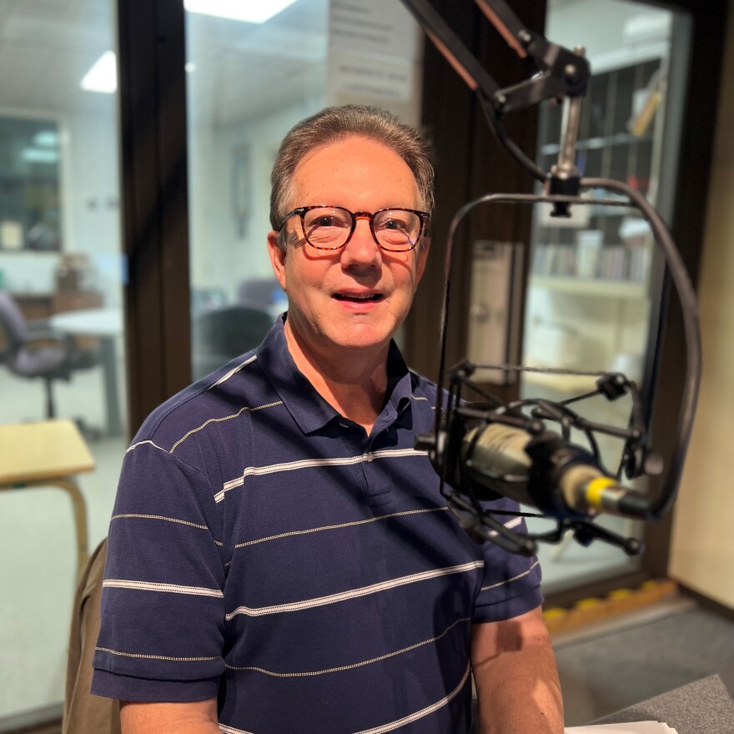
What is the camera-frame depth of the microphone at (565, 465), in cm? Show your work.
Edge pixels: (464, 438), (642, 510)
Actual size across the line of sight ~ 12.1 cm
Apparent size = sqrt((642 - 464)**2 + (510 - 438)**2) = 192 px
Focal length ~ 670 px
Distance = focal length * actual size / apparent size = 670 * 12.1 / 192 = 42.2 cm
